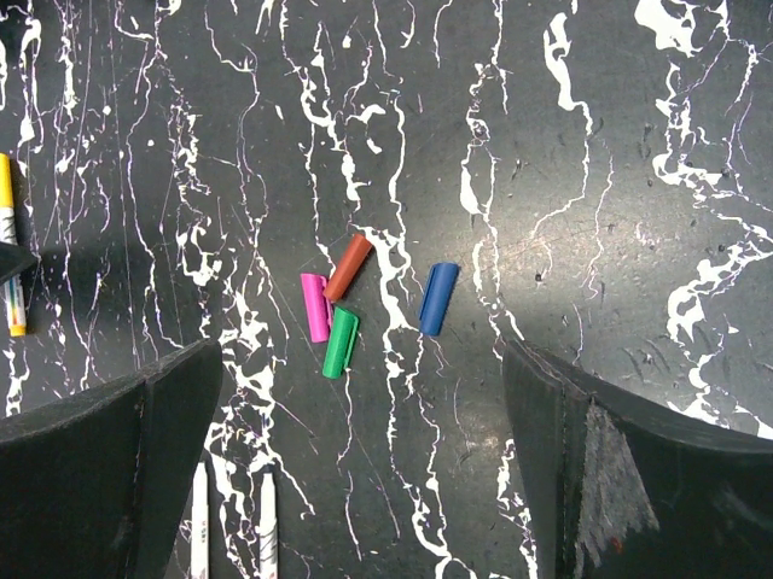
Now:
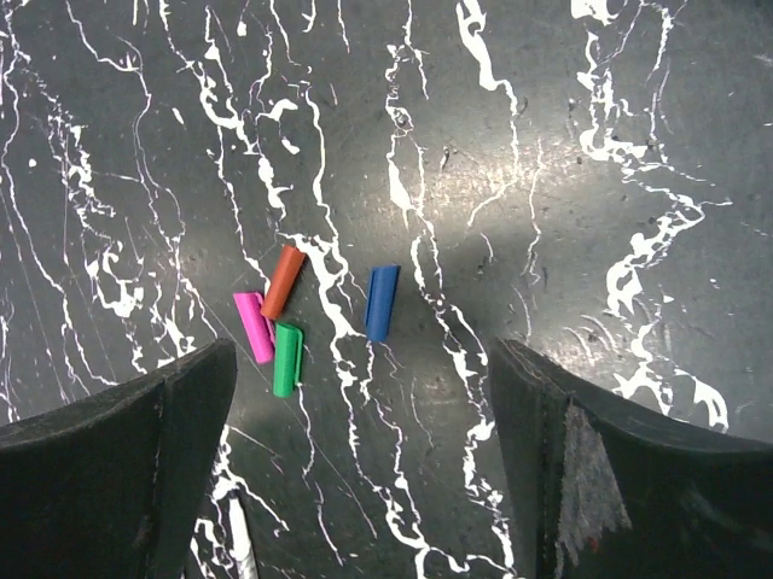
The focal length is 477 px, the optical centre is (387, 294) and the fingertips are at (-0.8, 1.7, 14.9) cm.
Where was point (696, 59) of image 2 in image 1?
out of view
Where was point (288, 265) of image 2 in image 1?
[354, 254]
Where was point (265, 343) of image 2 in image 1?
[322, 324]
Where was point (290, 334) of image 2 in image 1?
[347, 319]
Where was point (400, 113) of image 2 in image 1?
[479, 125]
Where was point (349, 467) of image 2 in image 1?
[383, 459]
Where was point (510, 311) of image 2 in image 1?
[563, 323]
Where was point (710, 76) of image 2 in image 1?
out of view
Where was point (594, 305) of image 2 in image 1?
[652, 328]
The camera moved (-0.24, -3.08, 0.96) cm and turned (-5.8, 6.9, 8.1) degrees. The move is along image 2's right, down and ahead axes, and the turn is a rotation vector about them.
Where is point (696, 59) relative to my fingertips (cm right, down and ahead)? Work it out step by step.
Match in image 1: out of view, so can't triangulate
Depth ≈ 22.1 cm
Right of the camera ≈ 14.5 cm
Down from the camera ≈ -11.0 cm
Offset = (right, down, depth) − fingertips = (14.5, -11.0, 22.1) − (-0.8, 1.7, 14.9) = (15.3, -12.7, 7.2) cm
Between the fingers? no
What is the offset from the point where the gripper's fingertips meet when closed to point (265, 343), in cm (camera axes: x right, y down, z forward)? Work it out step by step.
Match in image 1: (322, 324)
Lens distortion: small
Corrected for the turn = (322, 324) rotated by (5.8, -6.9, -8.1) degrees = (264, 289)
Shift in y = 289 − 343 = -54 px
Pixels from centre = 289 − 294 = -5 px
Depth = (focal length × move down − pixels from centre × move ahead) ÷ shift = (477 × (-3.08) − (-5) × 0.96) ÷ (-54) = (-1469.16 − (-4.8)) ÷ (-54) = -1464.36 ÷ (-54) = 27.1 cm
Right of the camera = (x − centre x) × depth ÷ focal length = (265 − 387) × 27.1 ÷ 477 = -6.9 cm
Down from the camera = (y − centre y) × depth ÷ focal length = (343 − 294) × 27.1 ÷ 477 = 2.8 cm
Offset = (right, down, depth) − fingertips = (-6.9, 2.8, 27.1) − (-0.8, 1.7, 14.9) = (-6.1, 1.1, 12.2) cm
Between the fingers? no
